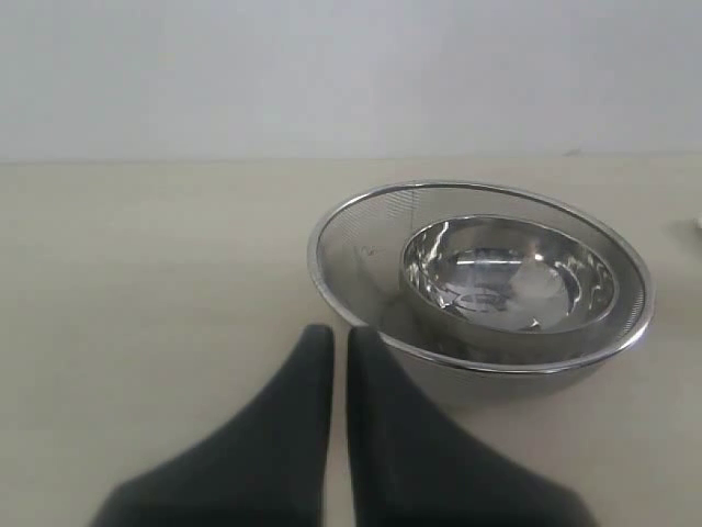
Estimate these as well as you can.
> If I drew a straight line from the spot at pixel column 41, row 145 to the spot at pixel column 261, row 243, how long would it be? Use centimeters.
33.2
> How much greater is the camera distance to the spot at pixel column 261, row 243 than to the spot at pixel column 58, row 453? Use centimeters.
19.6
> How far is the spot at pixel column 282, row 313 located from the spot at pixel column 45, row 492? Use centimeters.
18.7
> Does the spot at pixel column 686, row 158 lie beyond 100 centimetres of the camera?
No
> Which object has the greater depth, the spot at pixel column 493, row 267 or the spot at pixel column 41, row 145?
spot at pixel column 41, row 145
